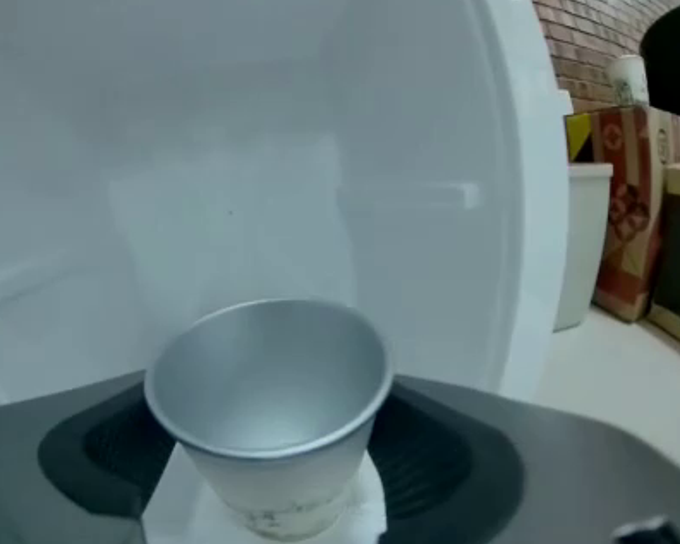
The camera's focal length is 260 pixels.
For this image, determine the depth of pixel (249, 206). Roughly is fine. Don't use digits.
Answer:
Twenty-one centimetres
If I'm looking through this camera, how far away is pixel (296, 249)? Roughly is fine. Don't use digits.
Answer:
Twenty-three centimetres
Need the camera-distance difference: pixel (258, 84) minus pixel (450, 417). Roughly is fine. Don't use digits.
Answer:
Thirteen centimetres
Distance between pixel (296, 249) and pixel (115, 388) please
Roughly is fine. Don't use digits.
Answer:
Nineteen centimetres
Check whether pixel (296, 54) lies at a greater depth than pixel (115, 388).
Answer:
Yes
Tell me the distance from the camera to pixel (394, 414). Roughly is fine. Don't use digits.
Answer:
Eight centimetres
